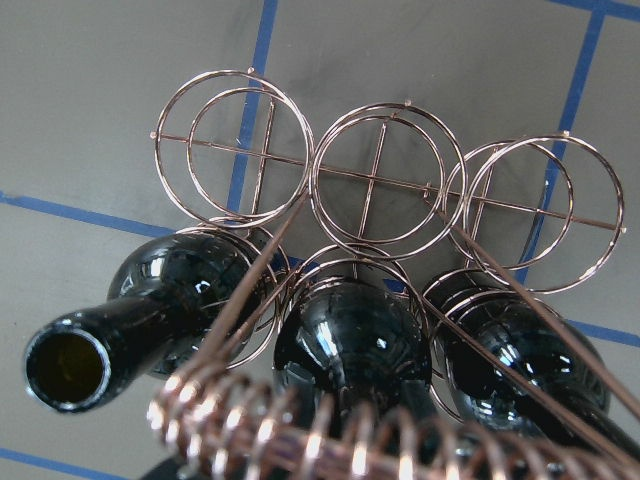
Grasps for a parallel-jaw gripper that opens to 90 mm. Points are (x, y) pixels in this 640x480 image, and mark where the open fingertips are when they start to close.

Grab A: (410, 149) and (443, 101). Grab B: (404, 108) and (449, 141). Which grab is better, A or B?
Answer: A

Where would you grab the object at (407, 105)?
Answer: [[412, 145], [437, 101]]

